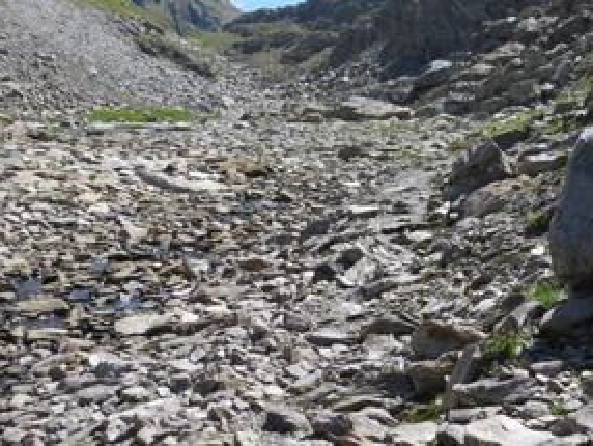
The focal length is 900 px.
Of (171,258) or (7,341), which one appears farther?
(171,258)

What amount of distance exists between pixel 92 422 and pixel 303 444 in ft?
13.4

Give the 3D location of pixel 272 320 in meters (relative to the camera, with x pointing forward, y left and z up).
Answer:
(18.69, 0.49, -1.99)

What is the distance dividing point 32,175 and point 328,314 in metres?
17.4

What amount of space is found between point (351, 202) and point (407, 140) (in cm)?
2134

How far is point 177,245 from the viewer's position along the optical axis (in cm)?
2711

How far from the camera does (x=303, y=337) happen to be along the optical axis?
56.4 feet

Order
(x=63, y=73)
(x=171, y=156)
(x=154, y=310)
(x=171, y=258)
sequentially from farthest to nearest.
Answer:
(x=63, y=73) > (x=171, y=156) > (x=171, y=258) > (x=154, y=310)

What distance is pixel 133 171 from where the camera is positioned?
36.8 metres

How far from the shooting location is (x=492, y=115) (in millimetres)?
61846

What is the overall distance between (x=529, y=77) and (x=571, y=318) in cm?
5503

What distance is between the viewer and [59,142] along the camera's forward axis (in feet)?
134

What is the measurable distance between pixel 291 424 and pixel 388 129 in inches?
1957

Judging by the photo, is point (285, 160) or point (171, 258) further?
point (285, 160)

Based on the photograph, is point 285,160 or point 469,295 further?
point 285,160

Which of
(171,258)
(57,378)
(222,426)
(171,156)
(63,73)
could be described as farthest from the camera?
(63,73)

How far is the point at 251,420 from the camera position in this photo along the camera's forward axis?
1315cm

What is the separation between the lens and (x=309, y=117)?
71.0 meters

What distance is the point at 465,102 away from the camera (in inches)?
2726

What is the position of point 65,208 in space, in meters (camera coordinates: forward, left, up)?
(29.60, 7.65, 0.50)

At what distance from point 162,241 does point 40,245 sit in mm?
3640

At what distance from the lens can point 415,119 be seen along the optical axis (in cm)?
6800

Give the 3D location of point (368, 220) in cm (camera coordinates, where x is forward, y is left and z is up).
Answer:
(2741, -218, 9)
